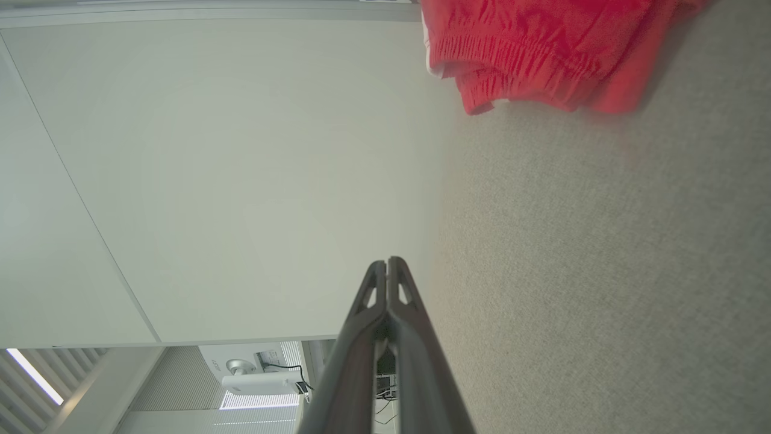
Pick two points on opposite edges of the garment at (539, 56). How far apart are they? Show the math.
Actual span ≈ 12.0 cm
Edge pixels: (428, 56), (655, 56)
Apparent span = 655 - 428 = 227 px
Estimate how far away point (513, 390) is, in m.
0.25
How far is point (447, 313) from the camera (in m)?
0.41
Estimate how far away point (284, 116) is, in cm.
67.2
